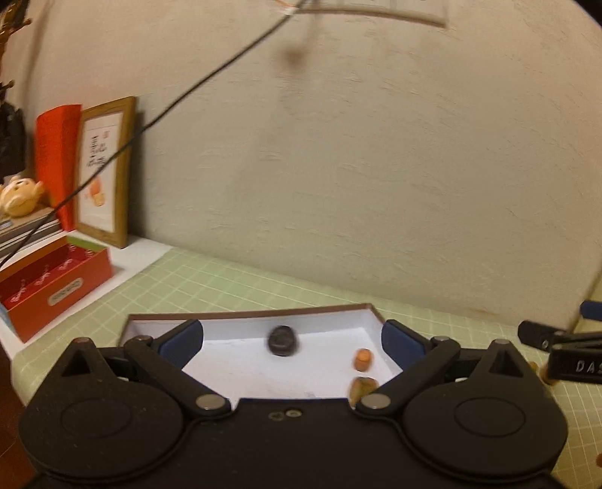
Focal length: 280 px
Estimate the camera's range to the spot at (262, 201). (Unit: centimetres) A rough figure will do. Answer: I'd estimate 50 centimetres.
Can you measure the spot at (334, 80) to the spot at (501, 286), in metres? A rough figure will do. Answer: That's roughly 0.46 metres.
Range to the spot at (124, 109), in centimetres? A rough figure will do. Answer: 47 centimetres, roughly.
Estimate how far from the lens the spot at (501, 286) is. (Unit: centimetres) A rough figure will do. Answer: 41 centimetres, roughly.
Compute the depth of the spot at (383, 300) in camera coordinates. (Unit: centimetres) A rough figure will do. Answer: 46 centimetres.
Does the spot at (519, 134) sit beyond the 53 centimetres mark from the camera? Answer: no
